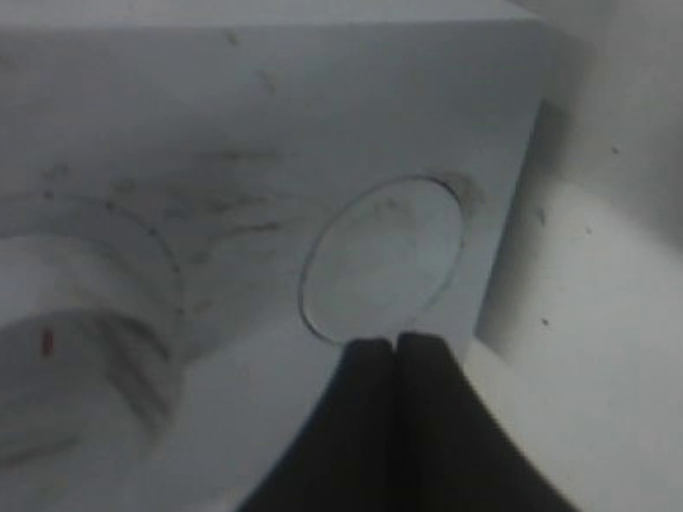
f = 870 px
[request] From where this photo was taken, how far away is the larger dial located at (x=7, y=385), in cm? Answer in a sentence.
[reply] Seen from the camera, the larger dial located at (x=7, y=385) lies at a depth of 10.7 cm.
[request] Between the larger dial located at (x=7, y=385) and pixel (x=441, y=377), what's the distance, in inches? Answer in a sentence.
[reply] Taking depth into account, the larger dial located at (x=7, y=385) and pixel (x=441, y=377) are 2.0 in apart.
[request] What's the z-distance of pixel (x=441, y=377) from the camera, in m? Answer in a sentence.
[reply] The distance from the camera to pixel (x=441, y=377) is 0.104 m.
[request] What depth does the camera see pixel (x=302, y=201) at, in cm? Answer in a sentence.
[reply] Seen from the camera, pixel (x=302, y=201) lies at a depth of 13.6 cm.
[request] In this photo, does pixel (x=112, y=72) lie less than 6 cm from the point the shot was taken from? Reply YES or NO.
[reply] NO
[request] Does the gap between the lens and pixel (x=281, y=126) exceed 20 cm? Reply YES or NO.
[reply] NO
